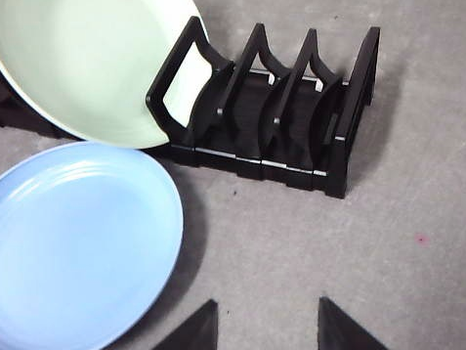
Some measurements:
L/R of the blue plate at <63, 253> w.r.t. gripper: Left
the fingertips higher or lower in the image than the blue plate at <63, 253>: Lower
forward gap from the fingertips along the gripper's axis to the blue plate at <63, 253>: 0.225m
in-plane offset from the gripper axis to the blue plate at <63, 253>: Left: 0.168m; down: 0.096m
